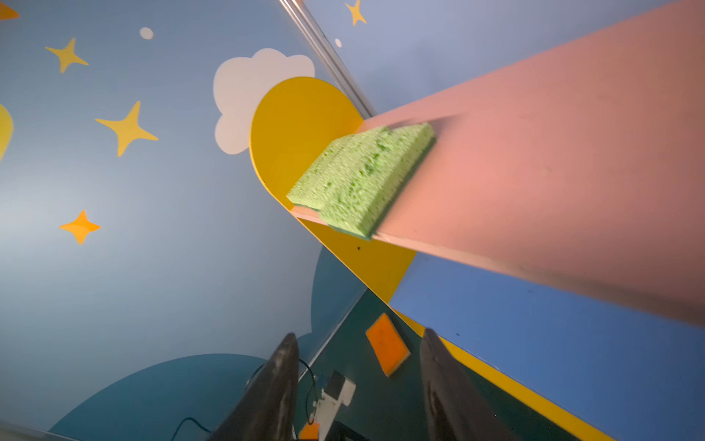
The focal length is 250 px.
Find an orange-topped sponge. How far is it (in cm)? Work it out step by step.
Pixel: (390, 348)
Edge pixels: (373, 323), (399, 365)
Size in pixels = √((399 - 373)² + (365 - 323)²) = 49 px
Physical size ≈ 11.2 cm
Distance = focal length · physical size / size in pixels = 250 · 11.2 / 49 = 57.1 cm
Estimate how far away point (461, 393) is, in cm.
6.5
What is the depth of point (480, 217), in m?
0.145
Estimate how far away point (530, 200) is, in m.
0.131
